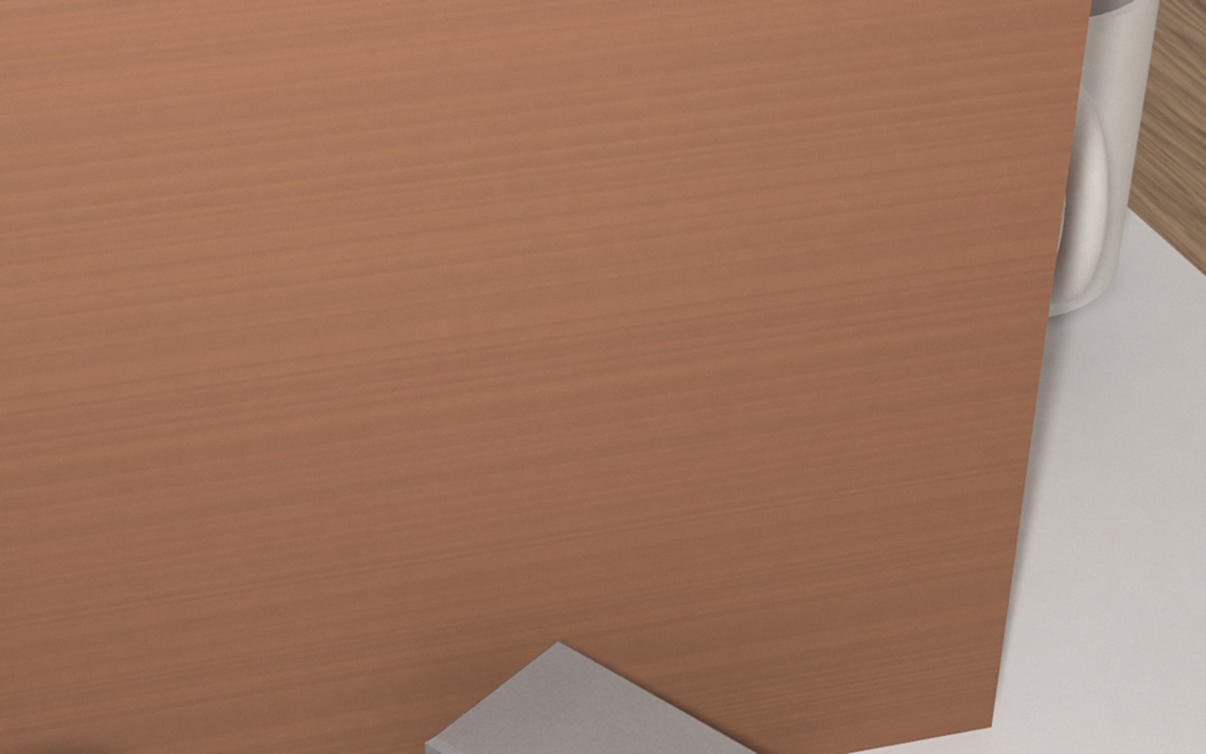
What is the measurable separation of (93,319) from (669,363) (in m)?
0.10

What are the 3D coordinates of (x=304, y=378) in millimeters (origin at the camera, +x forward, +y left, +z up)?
(370, 49, 0)

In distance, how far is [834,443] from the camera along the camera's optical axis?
406 mm

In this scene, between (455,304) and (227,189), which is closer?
(227,189)

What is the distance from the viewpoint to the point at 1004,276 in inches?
15.54

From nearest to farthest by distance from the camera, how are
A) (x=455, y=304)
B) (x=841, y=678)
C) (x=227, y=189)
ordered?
(x=227, y=189), (x=455, y=304), (x=841, y=678)

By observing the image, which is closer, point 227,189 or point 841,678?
point 227,189

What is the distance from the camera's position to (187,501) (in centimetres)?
37.7

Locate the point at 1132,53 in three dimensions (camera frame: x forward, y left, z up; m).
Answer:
(0.551, -0.130, 0.080)

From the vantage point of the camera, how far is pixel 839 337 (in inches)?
15.48

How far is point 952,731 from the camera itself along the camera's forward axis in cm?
45.7

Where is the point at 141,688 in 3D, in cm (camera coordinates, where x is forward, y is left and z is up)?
(39.7, 8.2, -5.5)

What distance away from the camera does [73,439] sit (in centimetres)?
36.5

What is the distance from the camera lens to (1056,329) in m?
0.58

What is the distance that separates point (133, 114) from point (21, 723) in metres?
0.12

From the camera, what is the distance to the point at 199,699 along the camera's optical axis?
402mm

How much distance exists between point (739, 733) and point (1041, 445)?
0.14 m

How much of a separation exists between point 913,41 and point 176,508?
0.14m

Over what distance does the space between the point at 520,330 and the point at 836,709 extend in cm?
11.8

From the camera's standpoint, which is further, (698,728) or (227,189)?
(698,728)

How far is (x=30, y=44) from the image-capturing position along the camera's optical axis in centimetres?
32.6

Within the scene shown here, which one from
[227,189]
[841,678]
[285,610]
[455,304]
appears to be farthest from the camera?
[841,678]

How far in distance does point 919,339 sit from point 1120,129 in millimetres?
189
